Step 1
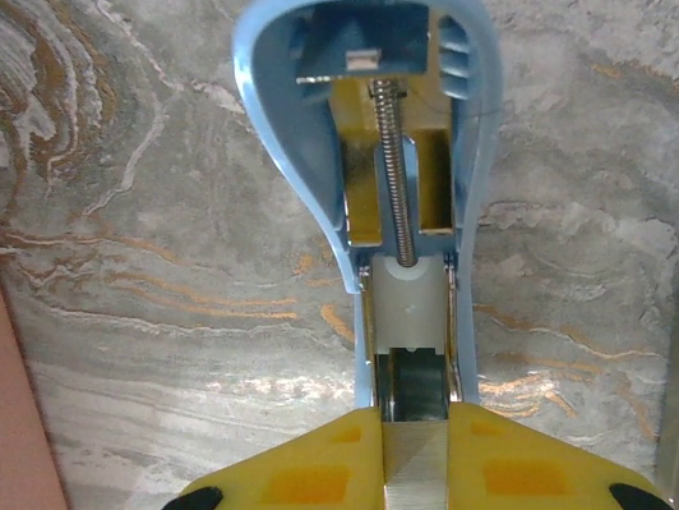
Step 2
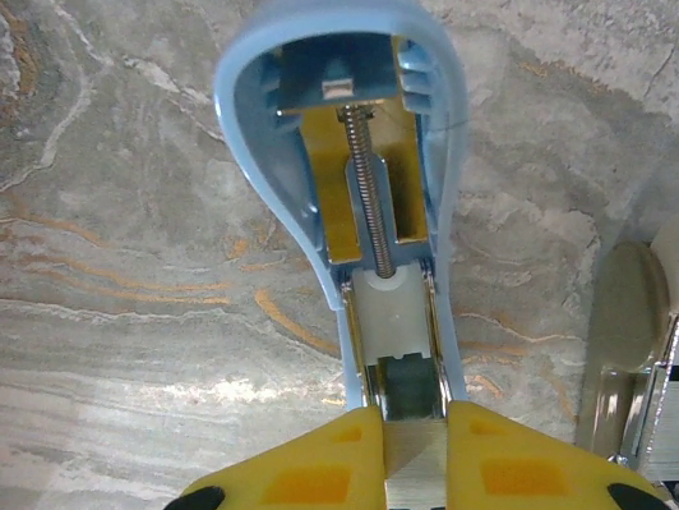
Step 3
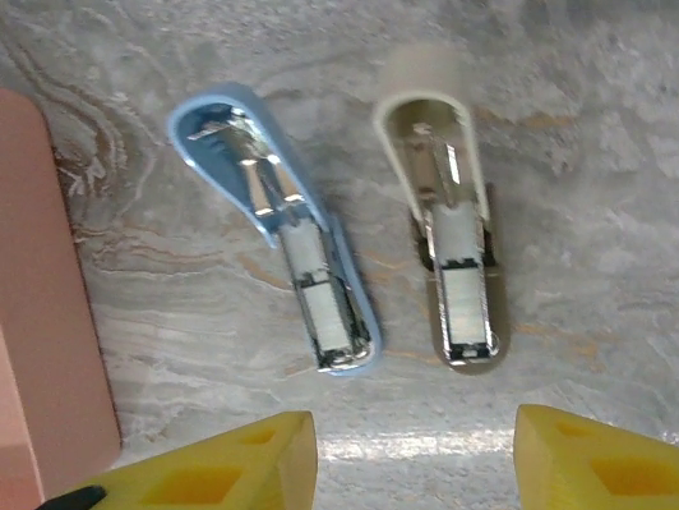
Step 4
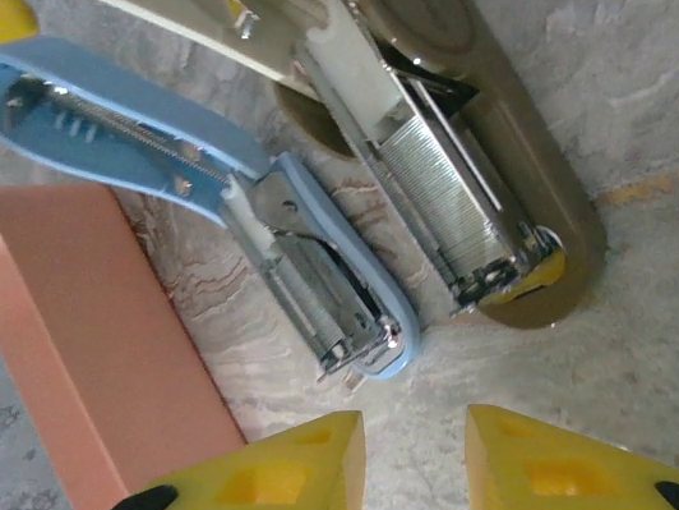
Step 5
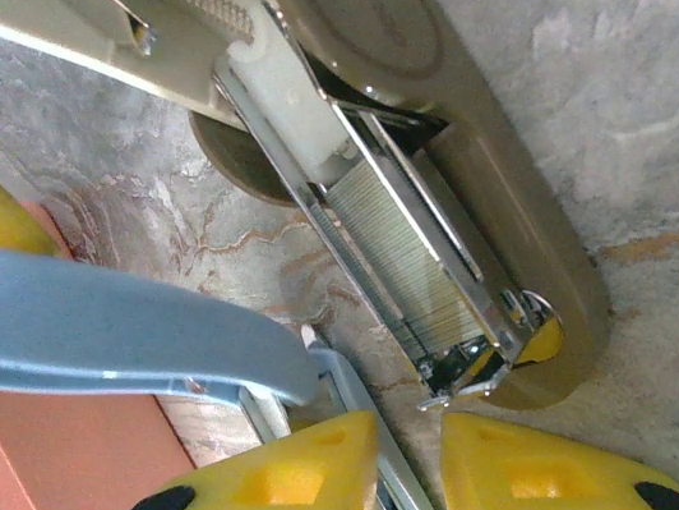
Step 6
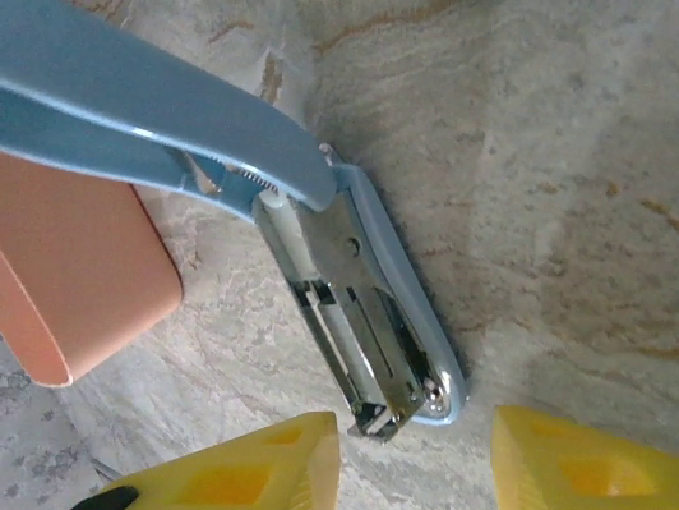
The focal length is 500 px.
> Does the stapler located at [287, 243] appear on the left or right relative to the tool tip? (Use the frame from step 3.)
Left
